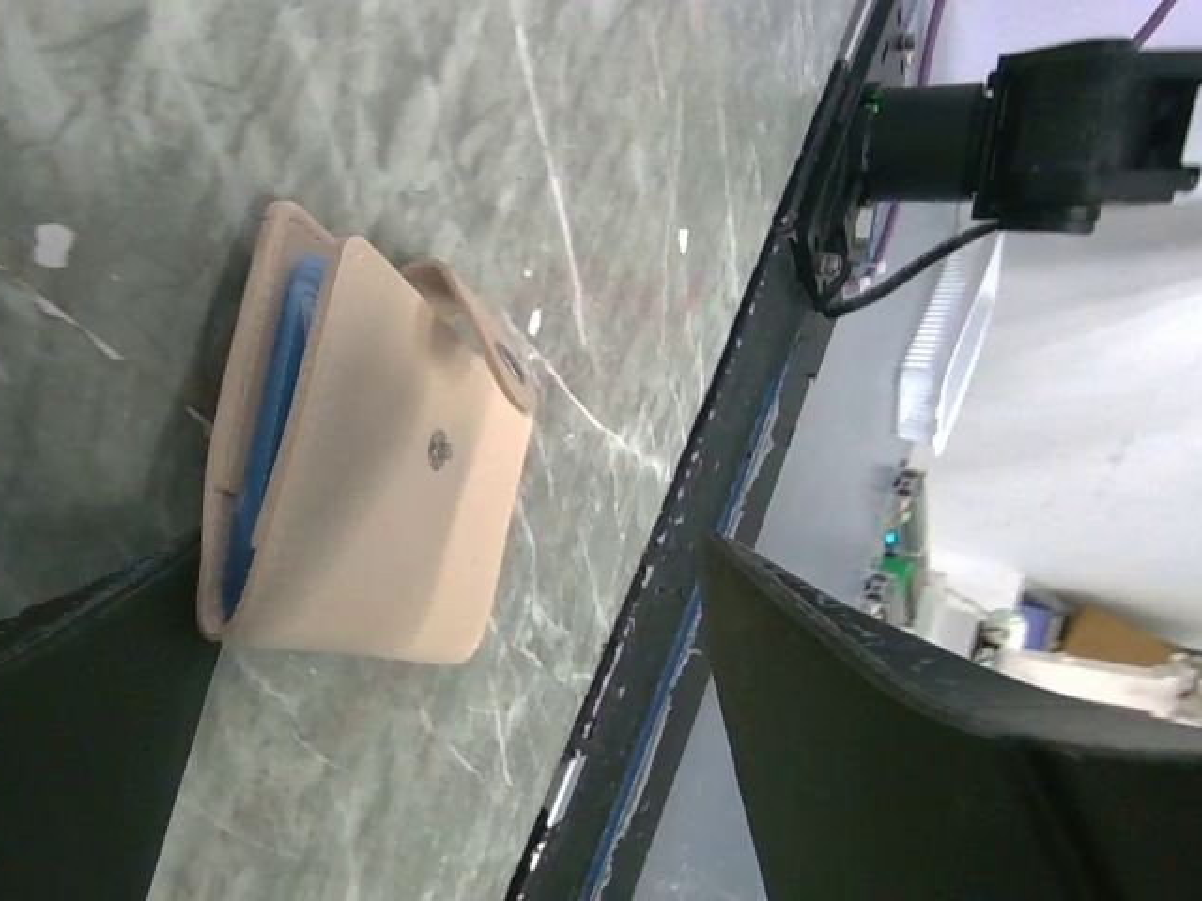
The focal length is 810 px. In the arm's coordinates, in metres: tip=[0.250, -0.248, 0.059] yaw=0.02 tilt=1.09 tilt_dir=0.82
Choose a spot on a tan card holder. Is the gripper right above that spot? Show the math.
Tan card holder: at (402, 449)
Where the gripper would land: (379, 528)
Offset right in the picture ~ 0.008 m
Offset up in the picture ~ 0.014 m
Picture right, in the arm's axes = (cos(yaw), sin(yaw)) = (cos(0.02), sin(0.02)) = (1.000, 0.020)
Picture up, in the arm's axes = (-sin(yaw), cos(yaw)) = (-0.020, 1.000)
Move = offset right * picture right + offset up * picture up = 0.008 * (1.000, 0.020) + 0.014 * (-0.020, 1.000) = (0.008, 0.014) m
Target = tip + move = (0.250, -0.248) + (0.008, 0.014) = (0.258, -0.234) m
Length of the move = sqrt(0.008**2 + 0.014**2) = 0.016 m
Lined up (within 0.02 m)? 0.016 < 0.02, so yes
